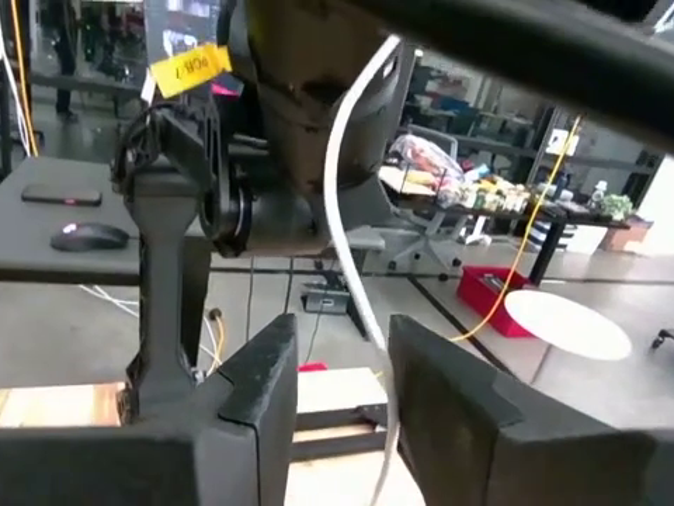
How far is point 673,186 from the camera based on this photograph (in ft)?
14.53

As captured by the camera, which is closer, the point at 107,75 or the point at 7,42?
the point at 7,42

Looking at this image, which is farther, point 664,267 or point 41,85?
point 664,267

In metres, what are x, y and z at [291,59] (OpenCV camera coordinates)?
(-0.015, -0.063, 0.148)

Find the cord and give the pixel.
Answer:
[333,211]

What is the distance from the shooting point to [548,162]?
4158mm

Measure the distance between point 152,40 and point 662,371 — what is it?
10.659ft

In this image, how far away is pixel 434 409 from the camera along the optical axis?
79mm

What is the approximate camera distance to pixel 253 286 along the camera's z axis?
2.76m

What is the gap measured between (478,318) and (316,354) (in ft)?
4.26

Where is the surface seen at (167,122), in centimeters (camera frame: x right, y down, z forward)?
(-13.6, -10.4, 35.5)

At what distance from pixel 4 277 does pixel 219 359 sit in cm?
142.3

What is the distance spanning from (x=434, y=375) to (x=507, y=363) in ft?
9.01

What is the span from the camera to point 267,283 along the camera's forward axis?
2.84 metres

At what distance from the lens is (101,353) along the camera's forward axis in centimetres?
183.8

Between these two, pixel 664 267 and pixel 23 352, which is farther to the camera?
pixel 664 267

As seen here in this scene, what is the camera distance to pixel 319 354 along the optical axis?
2.25m

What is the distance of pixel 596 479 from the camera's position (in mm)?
43
